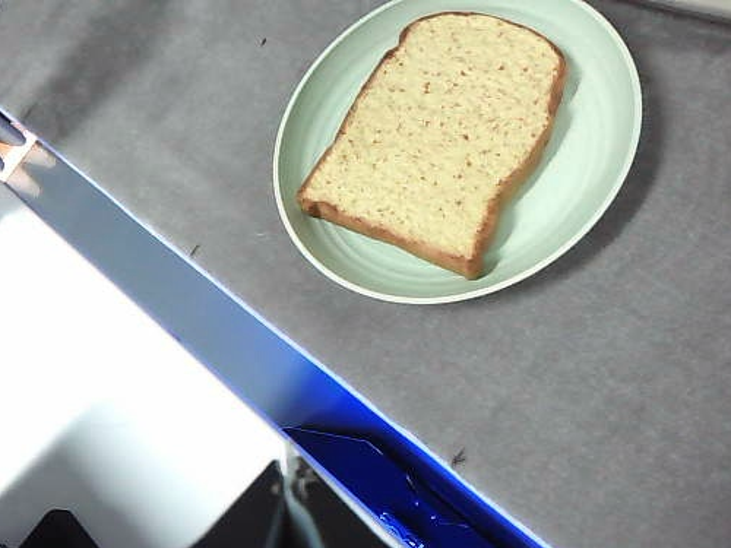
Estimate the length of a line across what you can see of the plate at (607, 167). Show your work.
Physical size ≈ 20.0 cm
Edge pixels: (274, 151), (635, 151)
Apparent size = 635 − 274 = 361 px
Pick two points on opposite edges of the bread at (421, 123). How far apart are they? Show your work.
Physical size ≈ 11.0 cm
Edge pixels: (359, 91), (527, 177)
Apparent size = √((527 − 359)² + (177 − 91)²) = 189 px
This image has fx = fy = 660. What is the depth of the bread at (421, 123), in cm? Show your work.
Depth = focal length × physical size / apparent size = 660 × 11.0 / 189 = 38.4 cm
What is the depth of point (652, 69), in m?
0.347
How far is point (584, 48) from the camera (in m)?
0.351
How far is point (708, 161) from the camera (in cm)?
32.4
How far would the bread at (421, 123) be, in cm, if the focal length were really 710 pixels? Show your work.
Depth = focal length × physical size / apparent size = 710 × 11.0 / 189 = 41.3 cm
